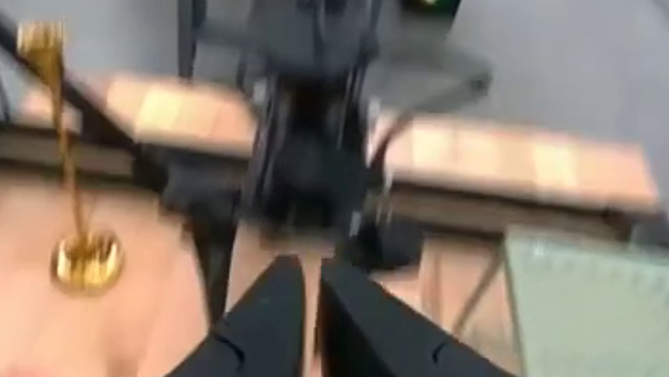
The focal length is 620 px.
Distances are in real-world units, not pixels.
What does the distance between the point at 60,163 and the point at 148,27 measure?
1.83 metres

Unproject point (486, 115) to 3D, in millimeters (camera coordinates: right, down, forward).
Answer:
(523, -256, 2248)

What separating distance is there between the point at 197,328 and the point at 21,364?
0.485ft

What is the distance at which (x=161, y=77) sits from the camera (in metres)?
2.10

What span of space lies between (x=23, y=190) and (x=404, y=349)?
633 millimetres

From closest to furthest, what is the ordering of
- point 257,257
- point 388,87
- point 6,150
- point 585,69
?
point 257,257 < point 6,150 < point 388,87 < point 585,69

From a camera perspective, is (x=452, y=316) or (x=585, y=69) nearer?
(x=452, y=316)

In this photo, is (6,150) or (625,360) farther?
(6,150)

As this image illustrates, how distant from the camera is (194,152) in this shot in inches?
25.82

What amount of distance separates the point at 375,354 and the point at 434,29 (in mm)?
2665

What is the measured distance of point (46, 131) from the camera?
64.9 cm

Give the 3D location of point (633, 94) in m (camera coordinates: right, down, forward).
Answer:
(1.105, -0.352, 2.455)

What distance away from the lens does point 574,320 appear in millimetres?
433

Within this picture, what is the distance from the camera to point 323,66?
14.94 inches

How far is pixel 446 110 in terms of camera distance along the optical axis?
2.24 metres

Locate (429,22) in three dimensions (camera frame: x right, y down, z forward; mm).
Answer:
(387, -699, 2653)

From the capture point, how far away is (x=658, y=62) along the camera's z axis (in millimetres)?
2647

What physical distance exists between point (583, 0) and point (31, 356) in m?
2.99

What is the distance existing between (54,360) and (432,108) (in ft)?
6.18

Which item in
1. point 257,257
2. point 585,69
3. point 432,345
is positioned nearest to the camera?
point 432,345

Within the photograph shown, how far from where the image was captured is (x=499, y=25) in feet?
8.85

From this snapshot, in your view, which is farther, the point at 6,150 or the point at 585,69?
the point at 585,69

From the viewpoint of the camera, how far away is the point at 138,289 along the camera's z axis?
0.55m
